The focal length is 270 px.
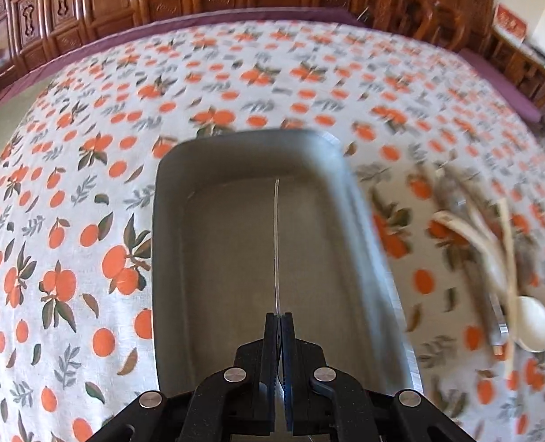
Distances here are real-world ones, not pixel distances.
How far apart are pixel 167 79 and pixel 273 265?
0.309 metres

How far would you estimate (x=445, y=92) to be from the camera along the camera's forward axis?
35.9cm

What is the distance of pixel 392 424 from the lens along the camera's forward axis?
0.056 m

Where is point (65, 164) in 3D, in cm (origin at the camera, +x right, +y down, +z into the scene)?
(-24.0, -7.5, 24.3)

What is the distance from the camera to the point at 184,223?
0.199m

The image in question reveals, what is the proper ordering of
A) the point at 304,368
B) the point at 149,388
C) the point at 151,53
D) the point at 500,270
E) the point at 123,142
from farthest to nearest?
1. the point at 151,53
2. the point at 123,142
3. the point at 500,270
4. the point at 149,388
5. the point at 304,368

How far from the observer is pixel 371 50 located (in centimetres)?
41.2

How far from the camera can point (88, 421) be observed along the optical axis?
0.119 meters

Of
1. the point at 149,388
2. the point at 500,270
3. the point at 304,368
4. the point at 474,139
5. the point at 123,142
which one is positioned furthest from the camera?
the point at 474,139

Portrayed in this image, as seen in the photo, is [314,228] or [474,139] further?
[474,139]

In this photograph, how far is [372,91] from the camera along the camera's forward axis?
1.054ft

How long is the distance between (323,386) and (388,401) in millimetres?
22

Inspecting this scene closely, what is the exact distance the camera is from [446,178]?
245 mm

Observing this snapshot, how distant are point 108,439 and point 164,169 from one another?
0.507 ft

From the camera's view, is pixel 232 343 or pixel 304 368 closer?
pixel 304 368

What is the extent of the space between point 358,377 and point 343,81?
1.144 ft

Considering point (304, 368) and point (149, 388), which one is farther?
point (149, 388)

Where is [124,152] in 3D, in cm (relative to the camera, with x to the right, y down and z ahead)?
(-15.3, -7.5, 24.7)

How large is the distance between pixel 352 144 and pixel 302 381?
23.6cm

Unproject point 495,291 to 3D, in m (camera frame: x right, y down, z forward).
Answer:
(0.205, 0.057, 0.180)

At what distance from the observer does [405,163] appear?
25.1cm

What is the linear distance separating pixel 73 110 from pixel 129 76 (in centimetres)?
10.1

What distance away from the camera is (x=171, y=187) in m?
0.177
